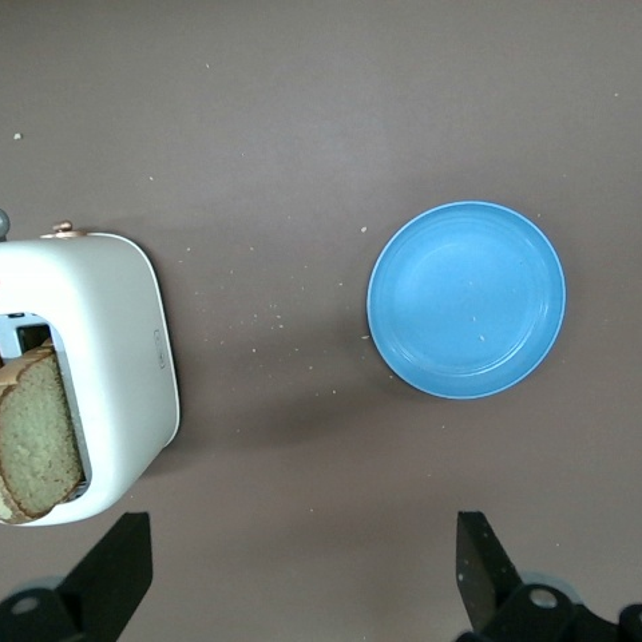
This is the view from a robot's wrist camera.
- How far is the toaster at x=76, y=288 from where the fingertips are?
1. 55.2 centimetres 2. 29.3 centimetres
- 2
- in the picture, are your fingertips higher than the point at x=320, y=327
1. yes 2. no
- 2
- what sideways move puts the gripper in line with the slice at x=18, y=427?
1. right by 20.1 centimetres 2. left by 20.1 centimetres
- 2
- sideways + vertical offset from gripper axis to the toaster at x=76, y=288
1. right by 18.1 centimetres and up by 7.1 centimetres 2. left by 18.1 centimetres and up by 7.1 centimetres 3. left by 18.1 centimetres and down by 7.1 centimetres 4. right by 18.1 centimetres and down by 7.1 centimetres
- 2
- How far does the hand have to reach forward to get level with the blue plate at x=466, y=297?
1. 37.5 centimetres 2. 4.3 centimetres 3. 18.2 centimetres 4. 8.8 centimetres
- 1
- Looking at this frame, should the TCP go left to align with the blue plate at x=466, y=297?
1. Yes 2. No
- 2
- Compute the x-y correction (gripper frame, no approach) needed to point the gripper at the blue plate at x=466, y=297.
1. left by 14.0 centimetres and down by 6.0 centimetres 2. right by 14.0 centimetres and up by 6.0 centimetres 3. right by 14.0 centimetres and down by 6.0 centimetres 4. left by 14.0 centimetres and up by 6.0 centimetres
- 2
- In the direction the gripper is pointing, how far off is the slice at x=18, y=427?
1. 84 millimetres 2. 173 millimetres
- 2
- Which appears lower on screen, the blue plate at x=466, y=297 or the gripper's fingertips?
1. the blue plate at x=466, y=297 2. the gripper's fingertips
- 2
